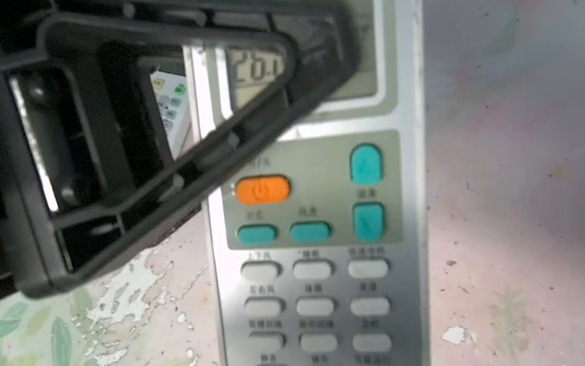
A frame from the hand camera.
1. Ranking the spot at <18, 0> and the spot at <582, 140> by distance from the camera, which comes out farther?
Options: the spot at <582, 140> | the spot at <18, 0>
the spot at <582, 140>
2. Ranking the spot at <308, 158> and the spot at <544, 71> by distance from the camera, which comes out farther?
Options: the spot at <308, 158> | the spot at <544, 71>
the spot at <544, 71>
3. Ranking the spot at <345, 207> and the spot at <532, 5> by distance from the camera, which comes out farther?
Options: the spot at <532, 5> | the spot at <345, 207>
the spot at <532, 5>
4. What's the straight distance from the spot at <532, 5> over to the spot at <544, 71>?
Options: 25 mm | 80 mm | 45 mm
45 mm
5. For the log: distance between the spot at <369, 92> and the spot at <308, 158>?
17 mm
6. What's the z-distance of the spot at <369, 92> from the camera?
Options: 43 mm | 86 mm
86 mm
